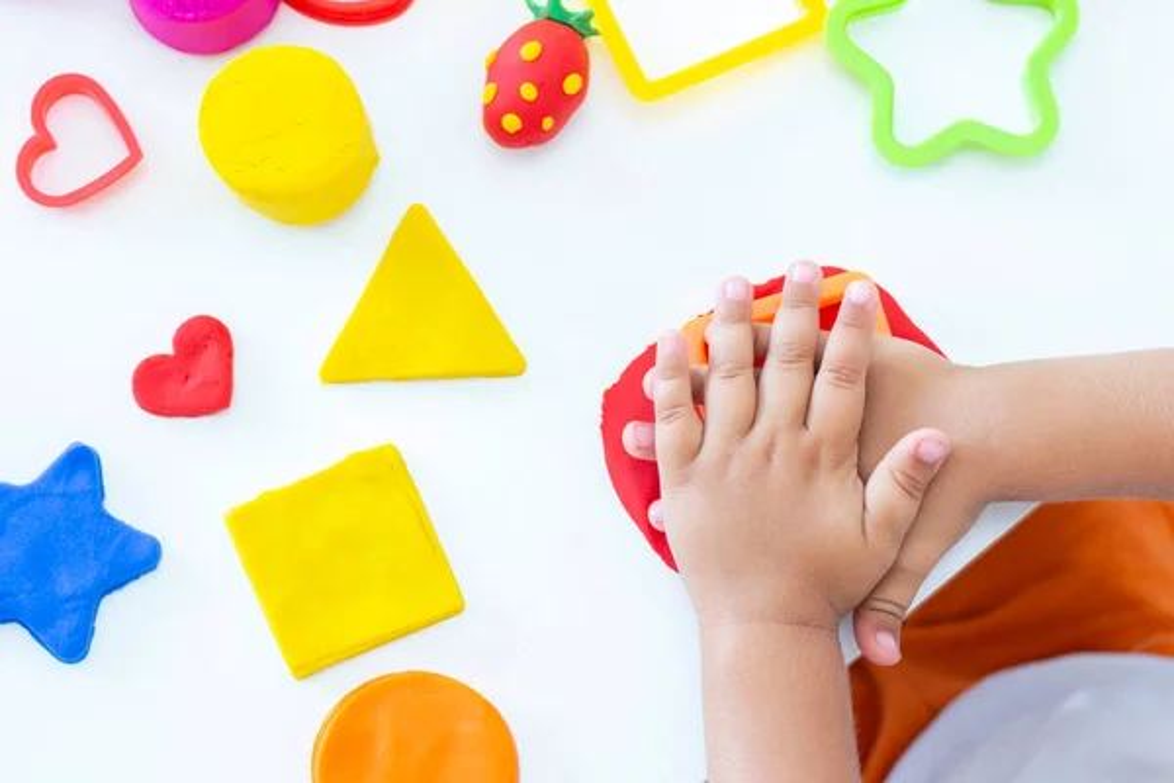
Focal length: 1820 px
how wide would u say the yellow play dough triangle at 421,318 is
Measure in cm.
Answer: 5.2 centimeters
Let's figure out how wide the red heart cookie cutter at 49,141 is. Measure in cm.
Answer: 4.1 centimeters
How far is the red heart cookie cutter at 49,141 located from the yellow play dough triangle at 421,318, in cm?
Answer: 12.9 centimeters
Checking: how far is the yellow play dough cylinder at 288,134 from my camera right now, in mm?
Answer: 540 millimeters
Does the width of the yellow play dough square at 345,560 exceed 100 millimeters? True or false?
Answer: false
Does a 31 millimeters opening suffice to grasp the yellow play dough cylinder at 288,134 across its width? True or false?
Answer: false
